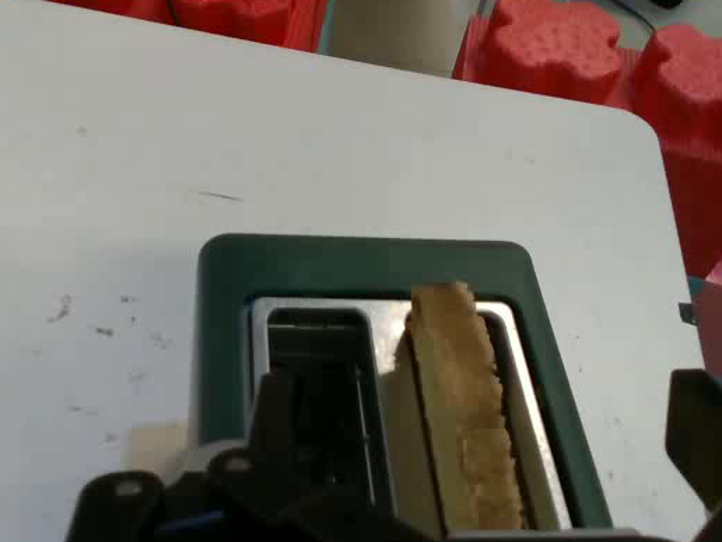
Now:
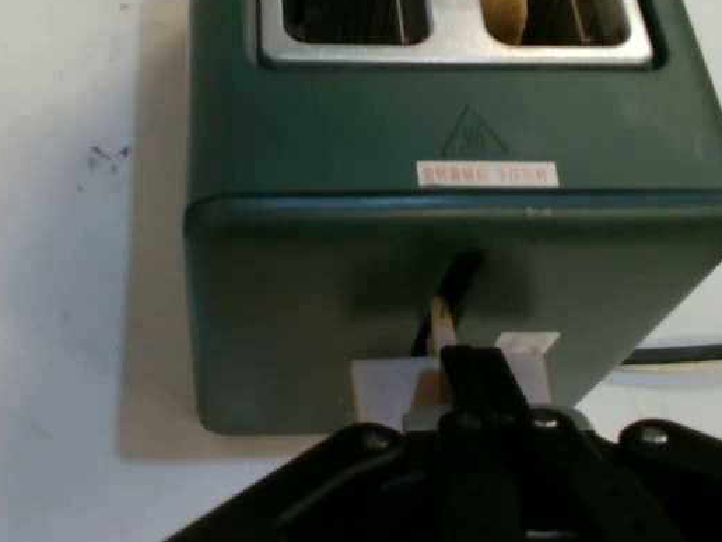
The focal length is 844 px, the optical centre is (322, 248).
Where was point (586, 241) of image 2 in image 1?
out of view
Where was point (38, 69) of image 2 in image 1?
[22, 514]
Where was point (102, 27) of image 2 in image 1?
[88, 462]
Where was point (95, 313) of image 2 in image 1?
out of view
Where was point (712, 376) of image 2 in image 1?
out of view
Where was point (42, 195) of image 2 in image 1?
out of view
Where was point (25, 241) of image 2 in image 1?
out of view
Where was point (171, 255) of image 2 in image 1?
out of view
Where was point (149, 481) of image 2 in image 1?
out of view
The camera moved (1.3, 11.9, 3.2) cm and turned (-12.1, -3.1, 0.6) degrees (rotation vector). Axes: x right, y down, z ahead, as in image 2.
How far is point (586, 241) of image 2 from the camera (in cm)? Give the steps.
Match in image 1: out of view, so can't triangulate
Depth ≈ 18.2 cm
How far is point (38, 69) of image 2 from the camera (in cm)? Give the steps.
Match in image 1: (22, 514)
Lens distortion: small
With the camera's turn undone = (22, 514) rotated by (12.1, 3.1, -0.6) degrees = (86, 328)
Shift in y = 328 - 69 = 259 px
Pixels from centre = 328 - 248 = 80 px
Depth = (focal length * move down - pixels from centre * move ahead) / shift = (844 * 11.9 - 80 * 3.2) / 259 = (10043.6 - 256) / 259 = 9787.6 / 259 = 37.8 cm
